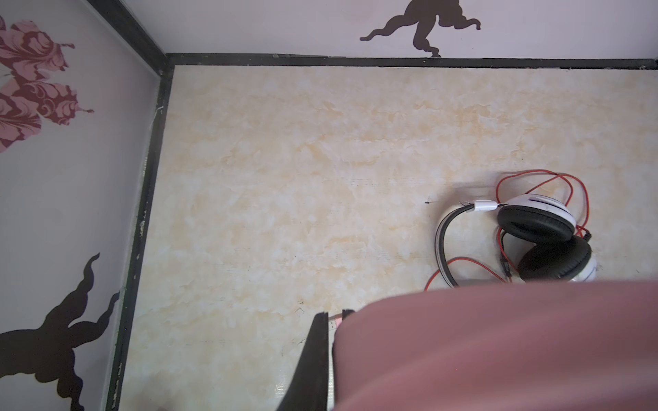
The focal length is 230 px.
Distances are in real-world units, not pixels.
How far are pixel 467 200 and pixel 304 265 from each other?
338 millimetres

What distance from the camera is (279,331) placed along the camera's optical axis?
0.40 m

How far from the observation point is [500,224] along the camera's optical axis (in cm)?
42.0

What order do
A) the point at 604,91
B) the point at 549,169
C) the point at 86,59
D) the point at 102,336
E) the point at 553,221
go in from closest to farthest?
the point at 553,221
the point at 86,59
the point at 102,336
the point at 549,169
the point at 604,91

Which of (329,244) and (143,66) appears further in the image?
(143,66)

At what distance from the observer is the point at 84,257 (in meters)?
0.39

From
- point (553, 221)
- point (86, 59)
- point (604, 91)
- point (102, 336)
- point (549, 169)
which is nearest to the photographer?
point (553, 221)

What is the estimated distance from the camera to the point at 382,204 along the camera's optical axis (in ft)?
1.47

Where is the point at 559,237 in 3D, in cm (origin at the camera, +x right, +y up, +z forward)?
(35.6, -6.3, 36.2)

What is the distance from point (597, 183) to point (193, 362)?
0.83 m

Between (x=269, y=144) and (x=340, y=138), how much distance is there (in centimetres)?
14.5

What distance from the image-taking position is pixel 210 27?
47.2 centimetres

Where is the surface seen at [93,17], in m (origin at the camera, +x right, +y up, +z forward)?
(-0.414, 0.286, 0.396)

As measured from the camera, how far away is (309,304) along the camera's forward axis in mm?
408

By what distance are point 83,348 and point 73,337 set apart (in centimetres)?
2.9

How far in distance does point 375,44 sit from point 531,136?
383 mm

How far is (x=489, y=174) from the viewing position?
46.7 cm

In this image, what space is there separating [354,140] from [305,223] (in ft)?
0.62

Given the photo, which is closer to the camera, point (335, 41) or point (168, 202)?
point (168, 202)

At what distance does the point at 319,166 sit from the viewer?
1.519ft

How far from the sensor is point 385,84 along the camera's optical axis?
506 millimetres

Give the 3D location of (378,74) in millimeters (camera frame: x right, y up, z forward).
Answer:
(103, 251, 512)

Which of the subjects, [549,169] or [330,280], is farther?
[549,169]
